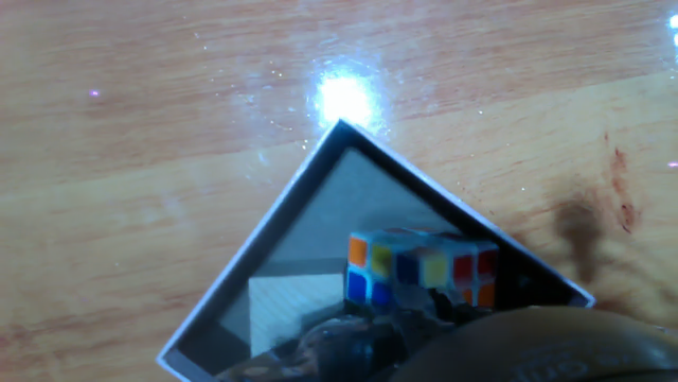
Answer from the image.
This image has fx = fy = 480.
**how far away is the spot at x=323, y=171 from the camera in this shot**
about 28.8 centimeters

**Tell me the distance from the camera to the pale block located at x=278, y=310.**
about 24.3 centimeters

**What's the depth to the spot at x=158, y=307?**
about 30.3 centimeters

